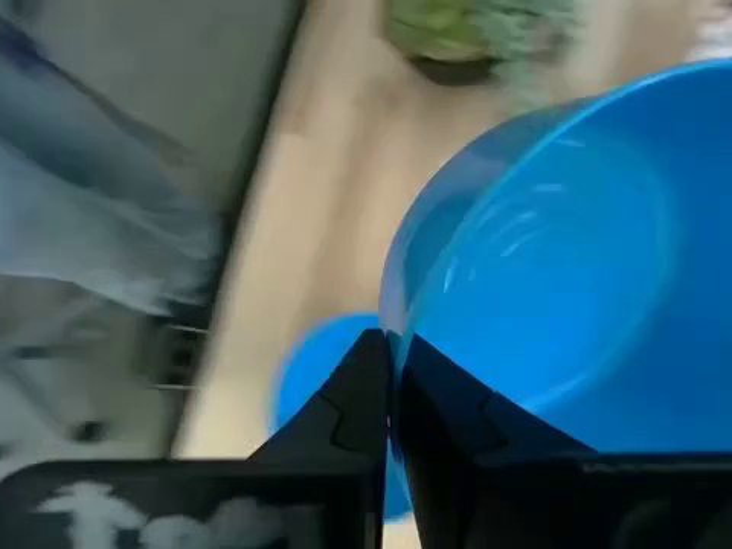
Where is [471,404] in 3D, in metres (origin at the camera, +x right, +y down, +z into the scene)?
(0.015, 0.018, 0.071)

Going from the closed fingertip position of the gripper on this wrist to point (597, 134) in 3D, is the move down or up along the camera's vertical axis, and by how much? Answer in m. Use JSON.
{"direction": "up", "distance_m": 0.055}

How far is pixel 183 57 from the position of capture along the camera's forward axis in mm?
1395

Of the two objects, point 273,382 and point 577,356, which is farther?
point 273,382

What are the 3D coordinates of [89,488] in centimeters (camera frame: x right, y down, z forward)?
(-2.0, 1.5, 3.4)

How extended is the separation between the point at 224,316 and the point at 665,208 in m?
0.306

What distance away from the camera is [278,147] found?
1.279 feet

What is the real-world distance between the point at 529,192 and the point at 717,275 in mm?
64

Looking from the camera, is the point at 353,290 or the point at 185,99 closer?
the point at 353,290

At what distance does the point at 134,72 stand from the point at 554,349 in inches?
63.93

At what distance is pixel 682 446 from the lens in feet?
0.472

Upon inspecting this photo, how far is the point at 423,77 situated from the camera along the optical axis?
1.191 ft

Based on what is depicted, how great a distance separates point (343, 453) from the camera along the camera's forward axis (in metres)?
0.058

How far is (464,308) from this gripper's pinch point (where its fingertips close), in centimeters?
4.3

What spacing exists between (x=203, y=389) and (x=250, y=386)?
0.040 m

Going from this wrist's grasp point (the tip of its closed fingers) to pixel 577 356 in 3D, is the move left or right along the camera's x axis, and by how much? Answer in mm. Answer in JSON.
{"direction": "right", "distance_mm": 61}

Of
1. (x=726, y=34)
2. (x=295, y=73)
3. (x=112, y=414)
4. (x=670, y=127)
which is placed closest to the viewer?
(x=670, y=127)

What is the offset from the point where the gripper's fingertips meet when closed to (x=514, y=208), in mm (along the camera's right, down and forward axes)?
(33, -37, 28)

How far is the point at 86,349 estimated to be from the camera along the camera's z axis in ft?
4.115

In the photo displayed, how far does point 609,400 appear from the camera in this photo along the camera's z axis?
159mm

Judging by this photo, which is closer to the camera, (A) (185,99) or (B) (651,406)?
(B) (651,406)

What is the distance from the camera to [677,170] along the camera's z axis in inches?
5.44

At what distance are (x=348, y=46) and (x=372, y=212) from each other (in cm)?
13.9

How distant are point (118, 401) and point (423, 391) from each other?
52.06 inches

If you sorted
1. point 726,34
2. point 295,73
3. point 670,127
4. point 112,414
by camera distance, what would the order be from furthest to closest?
point 112,414 → point 295,73 → point 726,34 → point 670,127

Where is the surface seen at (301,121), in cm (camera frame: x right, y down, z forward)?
(-5.1, -12.0, 38.8)

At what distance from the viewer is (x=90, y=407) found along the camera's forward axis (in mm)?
1227
